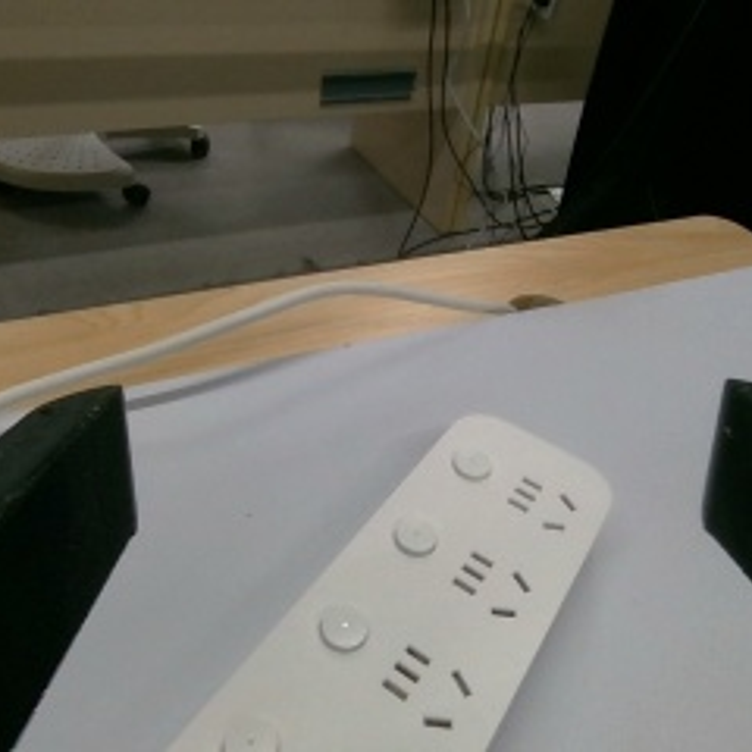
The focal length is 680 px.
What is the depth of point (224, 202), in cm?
177.3
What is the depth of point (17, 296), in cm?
138.9
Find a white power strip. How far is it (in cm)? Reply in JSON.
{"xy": [386, 665], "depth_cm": 19.5}
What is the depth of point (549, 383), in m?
0.346
